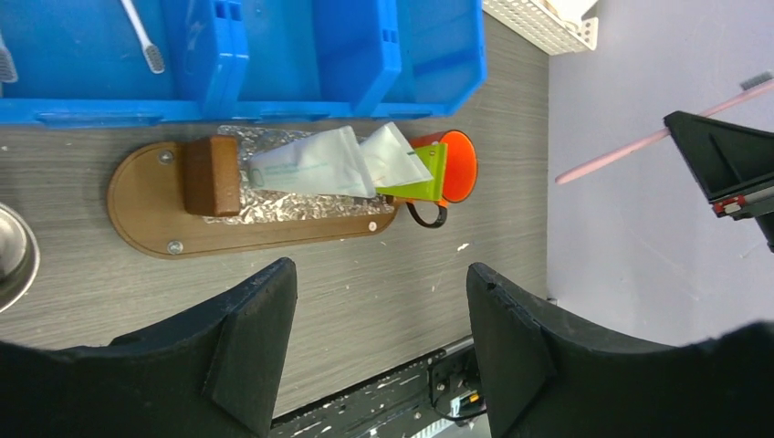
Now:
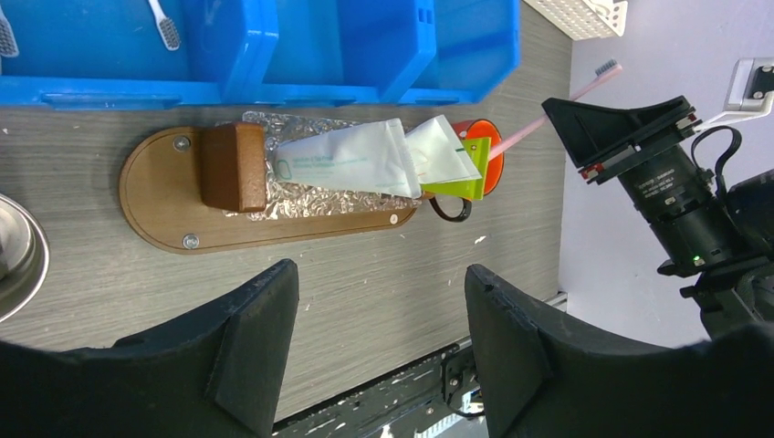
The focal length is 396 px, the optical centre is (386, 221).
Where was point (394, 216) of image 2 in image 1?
[373, 224]
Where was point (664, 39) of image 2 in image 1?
[635, 51]
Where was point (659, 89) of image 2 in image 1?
[634, 99]
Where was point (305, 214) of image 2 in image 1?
[279, 219]
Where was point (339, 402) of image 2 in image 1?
[325, 406]
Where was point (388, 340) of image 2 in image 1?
[372, 345]
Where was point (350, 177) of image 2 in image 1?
[313, 181]
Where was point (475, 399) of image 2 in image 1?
[464, 405]
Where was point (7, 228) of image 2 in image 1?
[5, 236]
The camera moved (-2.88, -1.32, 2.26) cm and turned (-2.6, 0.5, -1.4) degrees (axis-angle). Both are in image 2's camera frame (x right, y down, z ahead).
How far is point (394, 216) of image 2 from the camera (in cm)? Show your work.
Match in image 1: (373, 224)
Lens distortion: small
With the camera's turn undone = (373, 224) rotated by (2.6, -0.5, 1.4) degrees = (370, 206)
Shift in x = 370 − 394 = -24 px
Pixels from centre = 370 − 386 = -16 px
Depth = (focal length × move right − pixels from centre × move ahead) ÷ shift = (396 × (-2.88) − (-16) × 2.26) ÷ (-24) = (-1140.48 − (-36.16)) ÷ (-24) = -1104.32 ÷ (-24) = 46.0 cm
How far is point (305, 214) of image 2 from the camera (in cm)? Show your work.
Match in image 1: (279, 219)
Lens distortion: small
With the camera's turn undone = (279, 219) rotated by (2.6, -0.5, 1.4) degrees = (275, 198)
Shift in x = 275 − 305 = -30 px
Pixels from centre = 275 − 386 = -111 px
Depth = (focal length × move right − pixels from centre × move ahead) ÷ shift = (396 × (-2.88) − (-111) × 2.26) ÷ (-30) = (-1140.48 − (-250.86)) ÷ (-30) = -889.62 ÷ (-30) = 29.7 cm
